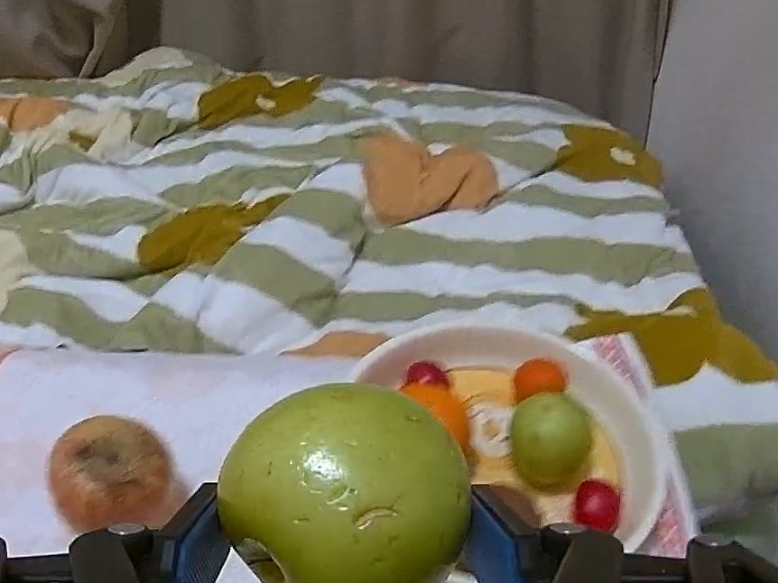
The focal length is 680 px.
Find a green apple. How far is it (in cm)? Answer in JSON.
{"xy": [344, 505], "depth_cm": 11.1}
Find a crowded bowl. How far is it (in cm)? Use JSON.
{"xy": [649, 433], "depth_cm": 37.8}
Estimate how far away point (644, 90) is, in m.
1.277
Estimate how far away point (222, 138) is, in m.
1.101
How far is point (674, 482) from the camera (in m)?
0.374
